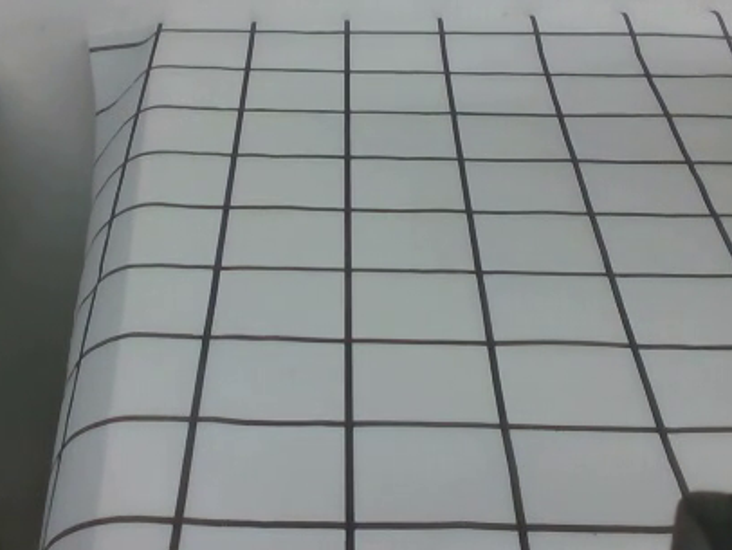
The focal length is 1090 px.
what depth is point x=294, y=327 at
about 36.8 centimetres
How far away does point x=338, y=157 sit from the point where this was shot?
about 45.3 centimetres
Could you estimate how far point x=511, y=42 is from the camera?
about 53.7 centimetres
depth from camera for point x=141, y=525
about 30.0 centimetres
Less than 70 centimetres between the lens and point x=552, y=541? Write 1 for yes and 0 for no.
1
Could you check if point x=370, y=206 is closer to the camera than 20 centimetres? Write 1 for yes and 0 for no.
0
